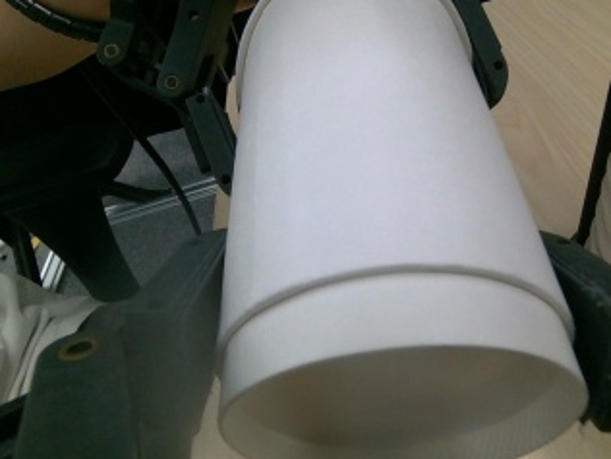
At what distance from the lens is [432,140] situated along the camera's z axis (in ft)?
0.239

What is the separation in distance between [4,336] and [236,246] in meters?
0.348

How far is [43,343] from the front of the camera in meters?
0.346

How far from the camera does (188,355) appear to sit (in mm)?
70

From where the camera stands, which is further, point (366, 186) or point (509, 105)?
point (509, 105)

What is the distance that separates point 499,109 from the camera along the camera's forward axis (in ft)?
1.125

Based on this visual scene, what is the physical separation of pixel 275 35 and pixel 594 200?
0.571 ft

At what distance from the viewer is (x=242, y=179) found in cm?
8.7

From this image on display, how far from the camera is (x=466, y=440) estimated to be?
8.4 cm

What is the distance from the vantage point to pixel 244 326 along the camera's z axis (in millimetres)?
65

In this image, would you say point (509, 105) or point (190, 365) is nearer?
point (190, 365)

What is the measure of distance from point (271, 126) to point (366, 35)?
3.0 cm

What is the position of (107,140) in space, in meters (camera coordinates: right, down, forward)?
(-0.185, -0.084, 0.408)

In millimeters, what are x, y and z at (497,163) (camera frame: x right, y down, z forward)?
(37, -13, 79)

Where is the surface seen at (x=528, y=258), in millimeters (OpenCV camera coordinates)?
(36, 5, 65)

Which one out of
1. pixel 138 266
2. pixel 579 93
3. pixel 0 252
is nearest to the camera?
pixel 579 93

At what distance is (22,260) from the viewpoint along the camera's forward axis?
1.205m

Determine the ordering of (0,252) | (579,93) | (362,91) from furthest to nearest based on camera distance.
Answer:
(0,252)
(579,93)
(362,91)

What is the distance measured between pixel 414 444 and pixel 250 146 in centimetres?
7.2

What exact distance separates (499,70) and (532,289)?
11.6 cm

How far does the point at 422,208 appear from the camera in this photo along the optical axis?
6.3 cm

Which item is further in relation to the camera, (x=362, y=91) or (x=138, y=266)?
(x=138, y=266)

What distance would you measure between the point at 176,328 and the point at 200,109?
0.115 meters
